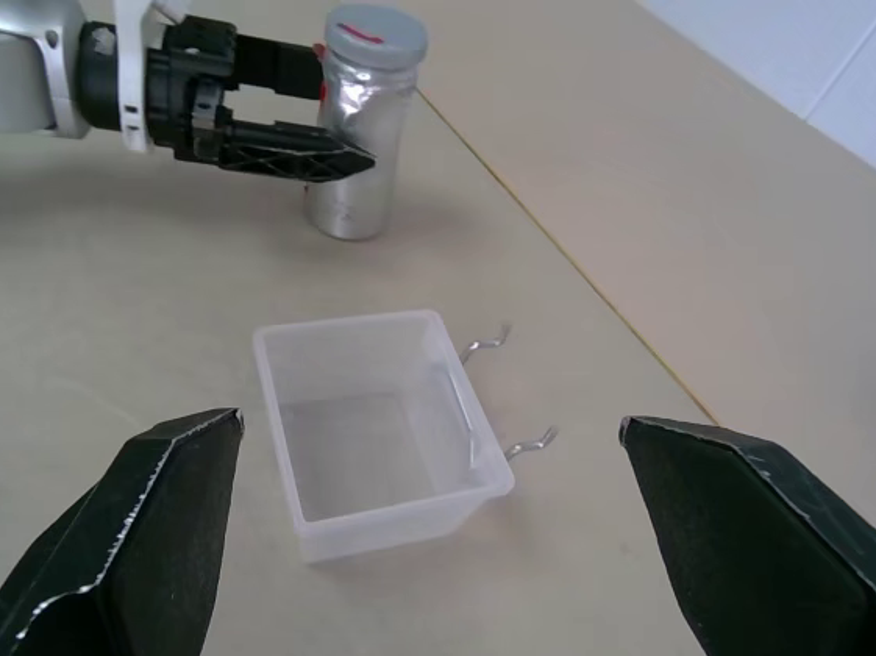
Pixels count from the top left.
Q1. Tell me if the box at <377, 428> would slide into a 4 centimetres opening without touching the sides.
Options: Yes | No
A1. No

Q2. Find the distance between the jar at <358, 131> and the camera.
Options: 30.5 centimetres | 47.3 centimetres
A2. 30.5 centimetres

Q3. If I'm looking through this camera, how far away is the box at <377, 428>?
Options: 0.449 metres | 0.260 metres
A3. 0.260 metres

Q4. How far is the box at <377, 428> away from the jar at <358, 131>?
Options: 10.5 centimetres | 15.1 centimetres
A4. 15.1 centimetres

